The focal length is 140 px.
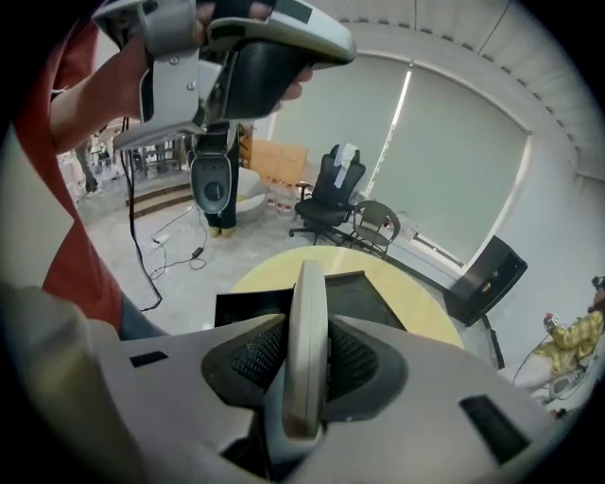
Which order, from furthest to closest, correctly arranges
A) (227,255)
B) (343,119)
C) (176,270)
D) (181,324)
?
(343,119) > (227,255) > (176,270) > (181,324)

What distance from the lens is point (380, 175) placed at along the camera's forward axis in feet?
6.17

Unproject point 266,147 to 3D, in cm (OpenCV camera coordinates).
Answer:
(-70.9, -169.9, 218.5)

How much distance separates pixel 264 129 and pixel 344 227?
2.43m

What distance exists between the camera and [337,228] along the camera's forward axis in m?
2.30

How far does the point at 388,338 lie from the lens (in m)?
0.08

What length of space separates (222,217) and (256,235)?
0.50m

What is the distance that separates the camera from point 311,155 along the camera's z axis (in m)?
2.23

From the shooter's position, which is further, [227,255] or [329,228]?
[329,228]

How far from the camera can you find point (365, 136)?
1.71 m

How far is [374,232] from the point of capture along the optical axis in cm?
183.3

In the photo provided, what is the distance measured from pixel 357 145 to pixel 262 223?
1.87m

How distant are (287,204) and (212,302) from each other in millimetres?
1731

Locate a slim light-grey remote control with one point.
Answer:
(307, 350)

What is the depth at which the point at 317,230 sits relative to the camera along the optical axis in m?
2.19

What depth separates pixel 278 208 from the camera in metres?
2.31

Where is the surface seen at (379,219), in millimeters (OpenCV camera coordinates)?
(1002, -343, 1831)

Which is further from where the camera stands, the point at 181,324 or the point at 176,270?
the point at 176,270

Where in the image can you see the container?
(364, 289)
